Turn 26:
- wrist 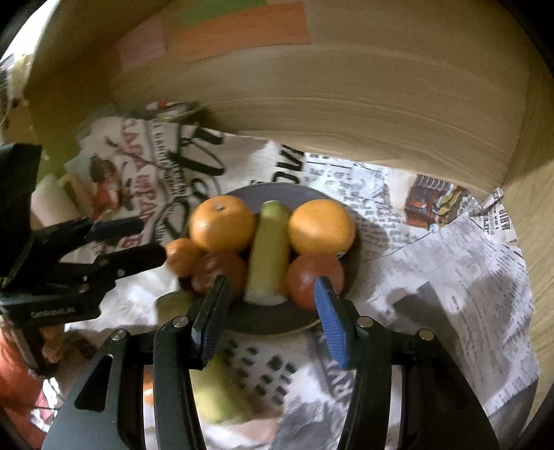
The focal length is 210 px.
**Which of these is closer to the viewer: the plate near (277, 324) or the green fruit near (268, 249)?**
plate

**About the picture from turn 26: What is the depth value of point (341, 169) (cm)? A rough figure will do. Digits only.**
29

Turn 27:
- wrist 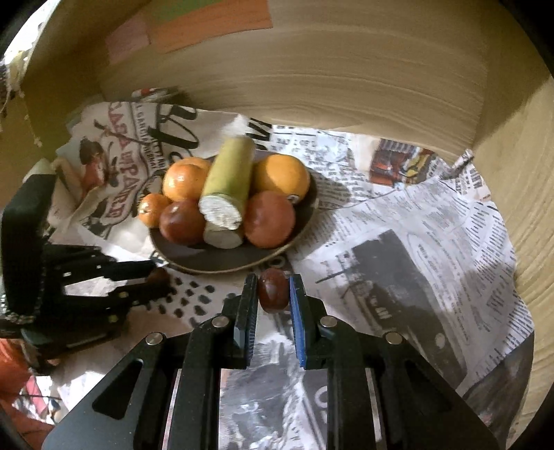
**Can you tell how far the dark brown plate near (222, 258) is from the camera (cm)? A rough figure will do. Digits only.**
18

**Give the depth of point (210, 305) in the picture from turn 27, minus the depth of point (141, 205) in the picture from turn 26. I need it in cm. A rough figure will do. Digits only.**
-15

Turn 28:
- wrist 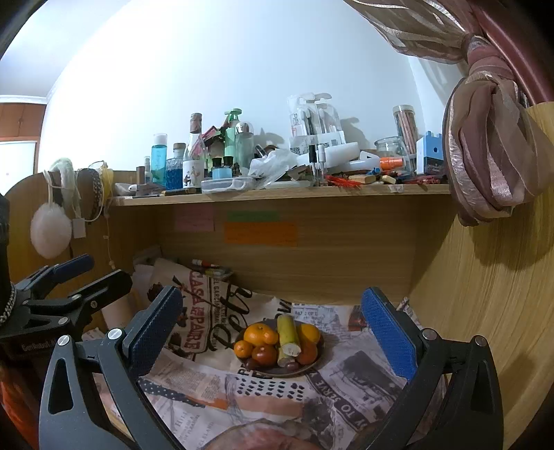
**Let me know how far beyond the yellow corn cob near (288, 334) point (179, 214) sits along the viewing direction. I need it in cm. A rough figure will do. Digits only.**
25

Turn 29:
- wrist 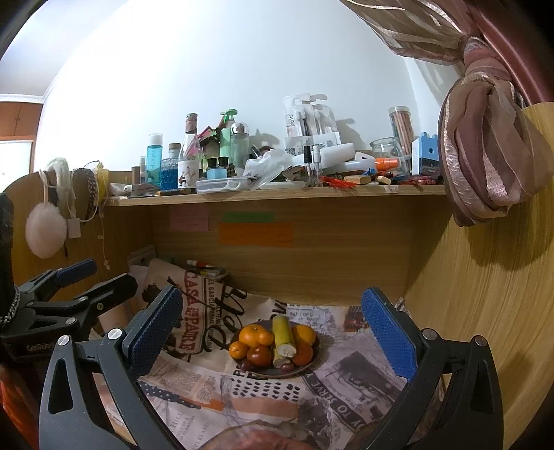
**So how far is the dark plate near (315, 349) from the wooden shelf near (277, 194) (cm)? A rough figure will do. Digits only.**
32

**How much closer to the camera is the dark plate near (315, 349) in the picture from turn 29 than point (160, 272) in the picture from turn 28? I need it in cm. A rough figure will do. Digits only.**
13

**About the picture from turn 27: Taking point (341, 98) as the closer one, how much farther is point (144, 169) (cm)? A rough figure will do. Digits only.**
6

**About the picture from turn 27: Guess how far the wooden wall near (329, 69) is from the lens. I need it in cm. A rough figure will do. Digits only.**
22

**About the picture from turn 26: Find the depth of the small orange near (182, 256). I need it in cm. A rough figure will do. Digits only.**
18

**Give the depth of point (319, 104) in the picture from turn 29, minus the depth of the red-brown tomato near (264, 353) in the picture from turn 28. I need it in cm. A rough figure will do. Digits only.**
8

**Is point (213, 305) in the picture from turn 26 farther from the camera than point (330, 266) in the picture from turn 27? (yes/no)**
no

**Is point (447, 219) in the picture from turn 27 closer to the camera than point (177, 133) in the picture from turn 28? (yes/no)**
yes

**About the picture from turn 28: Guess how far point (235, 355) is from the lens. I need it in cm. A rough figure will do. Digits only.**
39

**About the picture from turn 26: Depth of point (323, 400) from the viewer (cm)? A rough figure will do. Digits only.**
12

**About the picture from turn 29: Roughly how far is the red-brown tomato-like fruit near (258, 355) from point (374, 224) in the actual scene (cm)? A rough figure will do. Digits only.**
39

